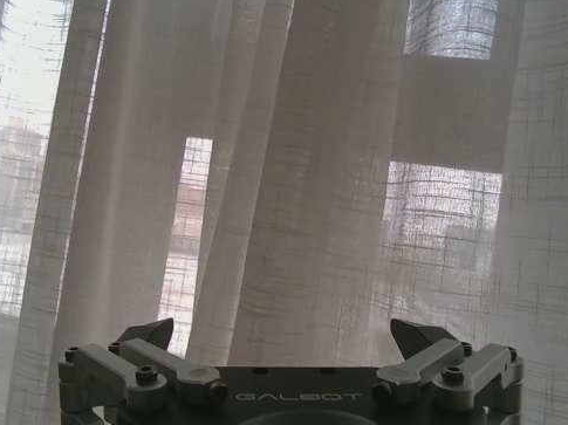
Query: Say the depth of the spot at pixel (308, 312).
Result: 37.0 cm or so.
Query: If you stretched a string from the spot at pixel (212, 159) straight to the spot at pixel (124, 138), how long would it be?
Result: About 8.9 cm apart.
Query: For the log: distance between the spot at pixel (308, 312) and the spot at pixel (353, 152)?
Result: They're about 13.7 cm apart.
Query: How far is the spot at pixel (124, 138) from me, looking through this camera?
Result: It's 44.6 cm away.
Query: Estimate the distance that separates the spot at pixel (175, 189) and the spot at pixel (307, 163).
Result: approx 15.4 cm
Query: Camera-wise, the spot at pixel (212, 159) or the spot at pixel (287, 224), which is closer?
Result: The spot at pixel (287, 224) is closer to the camera.
